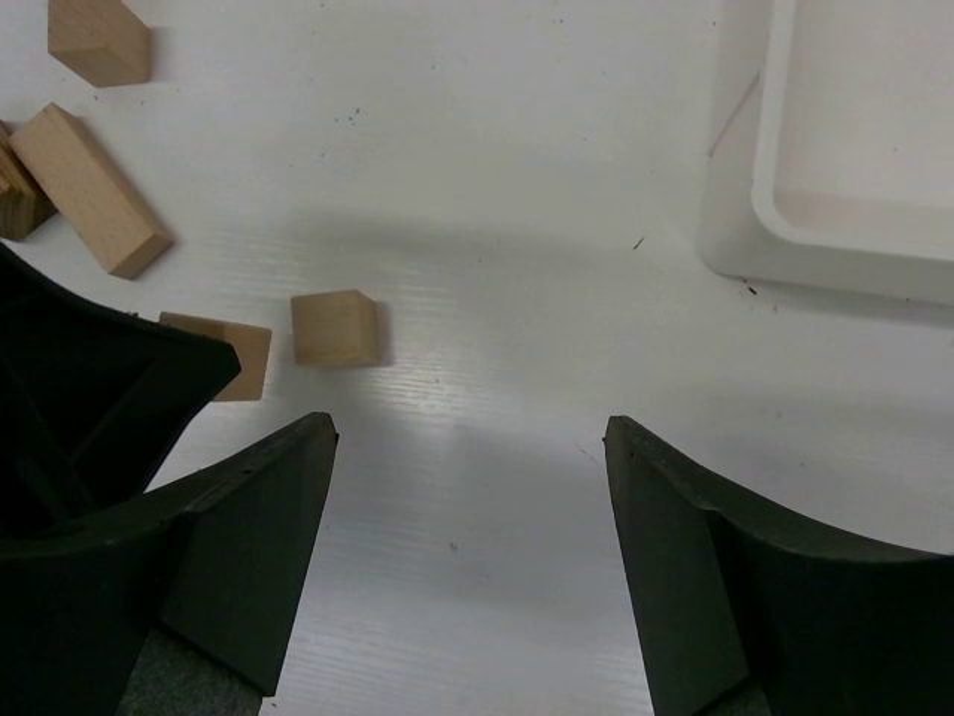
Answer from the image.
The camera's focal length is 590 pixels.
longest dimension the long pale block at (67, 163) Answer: roughly 0.091 meters
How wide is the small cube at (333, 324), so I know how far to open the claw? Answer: roughly 0.034 meters
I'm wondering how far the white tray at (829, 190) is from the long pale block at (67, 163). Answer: roughly 0.357 meters
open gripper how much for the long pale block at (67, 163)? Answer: roughly 0.032 meters
